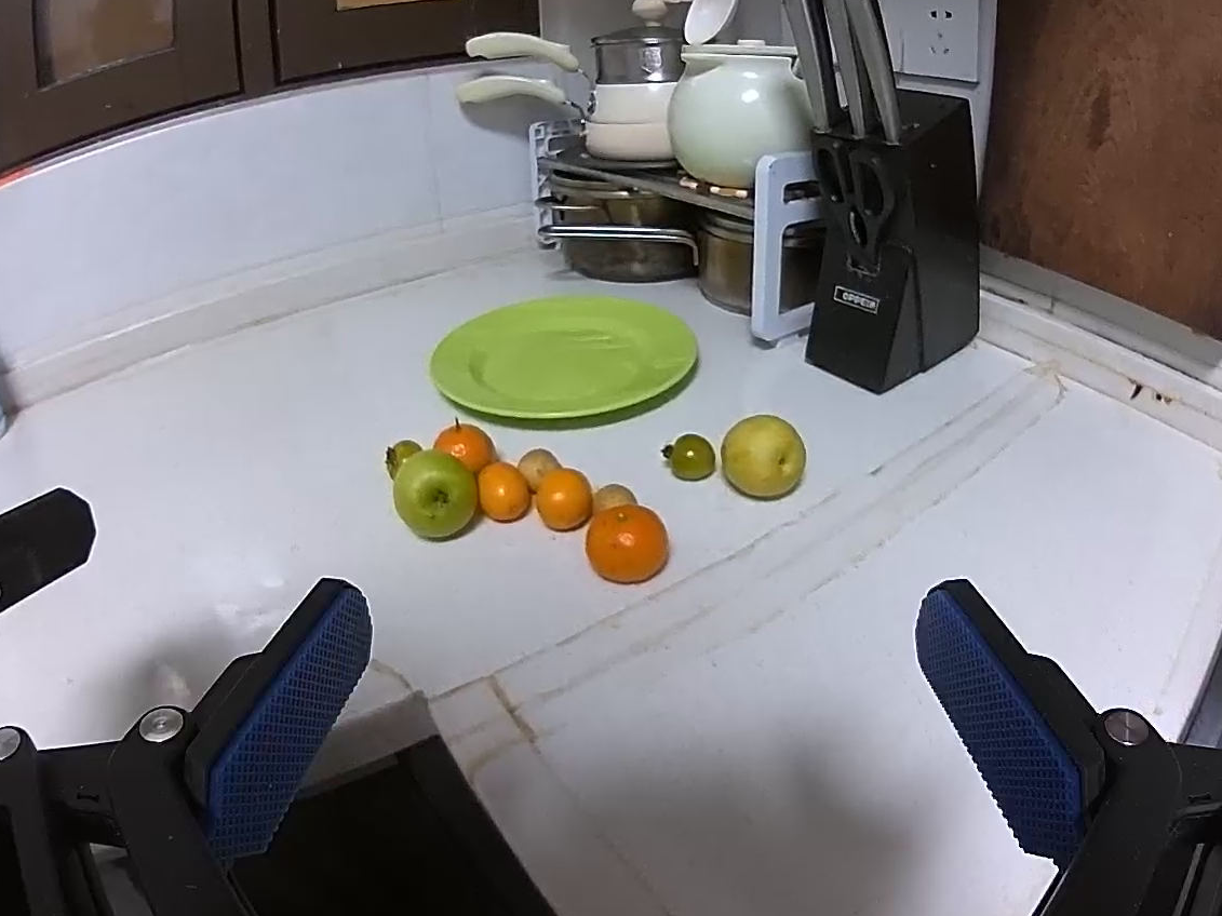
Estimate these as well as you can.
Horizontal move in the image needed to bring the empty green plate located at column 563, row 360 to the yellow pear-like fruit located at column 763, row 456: right.
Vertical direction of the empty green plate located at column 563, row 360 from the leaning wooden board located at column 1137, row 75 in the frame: down
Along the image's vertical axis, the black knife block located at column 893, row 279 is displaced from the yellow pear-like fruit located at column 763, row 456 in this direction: up.
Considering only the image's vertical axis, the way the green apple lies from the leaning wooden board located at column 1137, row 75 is down.
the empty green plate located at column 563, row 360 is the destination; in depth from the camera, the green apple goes farther
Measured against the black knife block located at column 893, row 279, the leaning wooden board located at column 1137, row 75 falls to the right in the image.
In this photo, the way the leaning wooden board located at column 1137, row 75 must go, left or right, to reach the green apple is left.
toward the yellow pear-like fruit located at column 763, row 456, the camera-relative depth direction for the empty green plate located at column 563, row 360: closer
